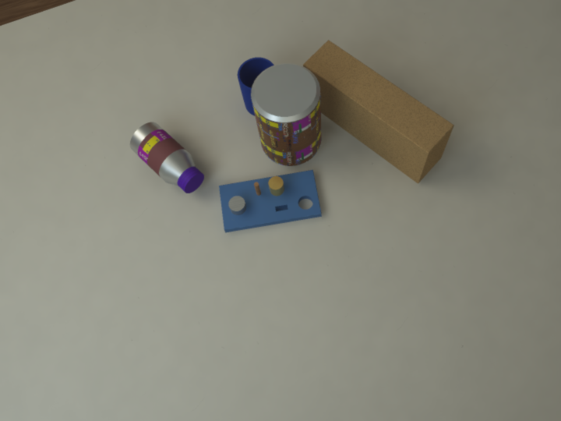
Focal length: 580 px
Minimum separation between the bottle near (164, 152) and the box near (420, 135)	15.9 cm
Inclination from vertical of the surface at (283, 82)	90 degrees
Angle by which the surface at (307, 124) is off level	90 degrees
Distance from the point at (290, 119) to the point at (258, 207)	12.2 cm
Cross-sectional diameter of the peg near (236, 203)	1.9 cm
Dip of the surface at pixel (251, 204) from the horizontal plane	0 degrees
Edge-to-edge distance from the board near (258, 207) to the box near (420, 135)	6.9 cm
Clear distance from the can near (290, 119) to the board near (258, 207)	1.1 cm
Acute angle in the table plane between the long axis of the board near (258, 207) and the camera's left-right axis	9 degrees
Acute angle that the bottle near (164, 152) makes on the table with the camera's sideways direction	45 degrees
